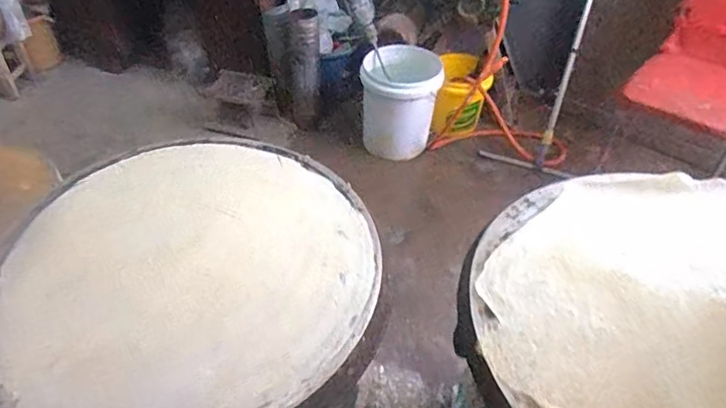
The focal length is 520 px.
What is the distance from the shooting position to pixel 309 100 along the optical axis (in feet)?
7.484

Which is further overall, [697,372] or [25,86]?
[25,86]

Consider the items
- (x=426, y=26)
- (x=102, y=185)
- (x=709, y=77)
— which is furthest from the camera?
(x=426, y=26)

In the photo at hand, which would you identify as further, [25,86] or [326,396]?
[25,86]

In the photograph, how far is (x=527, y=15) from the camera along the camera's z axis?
2.189m

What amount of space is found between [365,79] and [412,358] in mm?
1099

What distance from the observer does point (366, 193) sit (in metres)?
2.044

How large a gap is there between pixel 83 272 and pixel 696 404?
2.781 feet

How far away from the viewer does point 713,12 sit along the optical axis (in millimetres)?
1796

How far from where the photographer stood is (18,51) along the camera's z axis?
2300 mm

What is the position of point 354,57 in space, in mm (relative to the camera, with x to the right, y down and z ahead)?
(-44, -622, 2236)

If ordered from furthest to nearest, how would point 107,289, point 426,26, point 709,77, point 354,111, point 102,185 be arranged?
point 354,111 → point 426,26 → point 709,77 → point 102,185 → point 107,289

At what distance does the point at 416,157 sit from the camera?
7.022ft

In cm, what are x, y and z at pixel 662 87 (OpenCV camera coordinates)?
(97.6, -38.1, 182.6)

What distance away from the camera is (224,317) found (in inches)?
27.68

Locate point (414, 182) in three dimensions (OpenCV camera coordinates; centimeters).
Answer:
(19.5, -8.2, 207.2)

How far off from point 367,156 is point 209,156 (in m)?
1.209

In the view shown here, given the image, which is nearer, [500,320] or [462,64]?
[500,320]

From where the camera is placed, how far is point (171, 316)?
70.9 cm

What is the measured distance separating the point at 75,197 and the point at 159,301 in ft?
1.013

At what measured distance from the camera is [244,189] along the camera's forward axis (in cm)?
89.9

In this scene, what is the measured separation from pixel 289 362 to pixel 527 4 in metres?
1.906

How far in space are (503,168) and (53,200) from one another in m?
1.654
